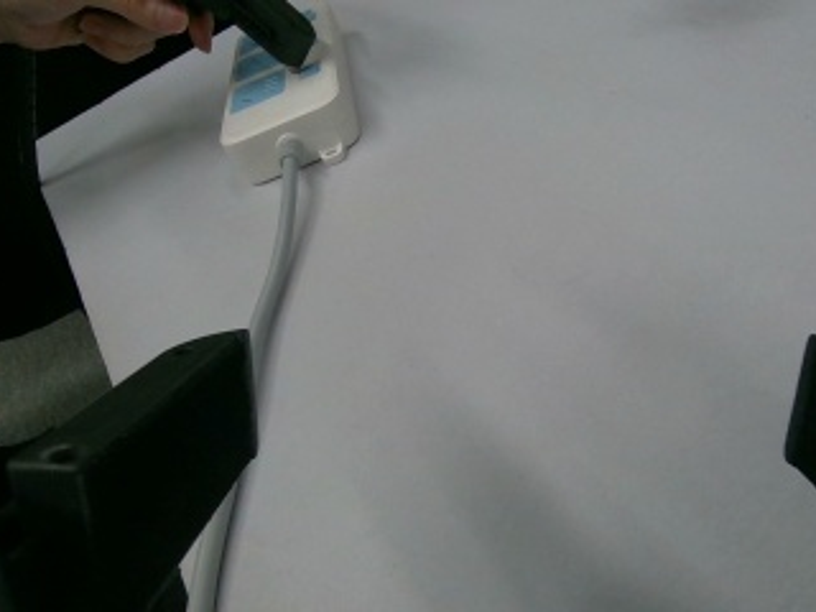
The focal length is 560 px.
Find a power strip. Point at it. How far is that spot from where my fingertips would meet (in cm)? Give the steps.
Where the fingertips would meet: pixel (507, 337), depth ≈ 11.2 cm
Power strip: pixel (286, 103), depth ≈ 29.3 cm
Forward = object depth - fingertip depth = 29.3 - 11.2 = 18.1 cm
Right of the fingertips ≈ -10.2 cm
Down from the fingertips ≈ -11.4 cm
Distance = √(forward² + right² + down²) = √(18.1² + (-10.2)² + (-11.4)²) = 23.7 cm
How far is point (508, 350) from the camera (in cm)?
18.5
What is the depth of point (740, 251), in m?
0.180
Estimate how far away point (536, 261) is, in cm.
20.6
